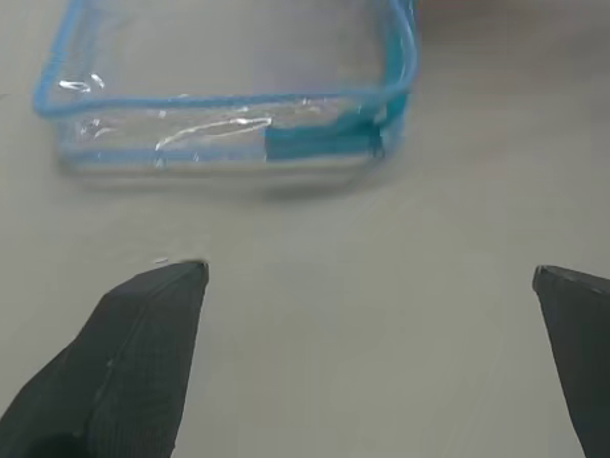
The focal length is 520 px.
Tell me the distance from the viewpoint to the point at (331, 171).
Options: 15.1 cm | 23.8 cm
23.8 cm
Which sits in front relative to the camera, the point at (199, 274) or the point at (80, 434)?
Options: the point at (80, 434) | the point at (199, 274)
the point at (80, 434)
In this picture, how far from the camera is the point at (608, 393)?
Options: 7.2 cm | 4.3 cm
7.2 cm
Where along the depth axis is the point at (596, 405), counting from the camera?
Options: 7.5 cm | 1.8 cm | 3.7 cm
7.5 cm
From this vantage point, how far off is the point at (177, 346)?
Options: 8.5 cm | 15.8 cm
8.5 cm
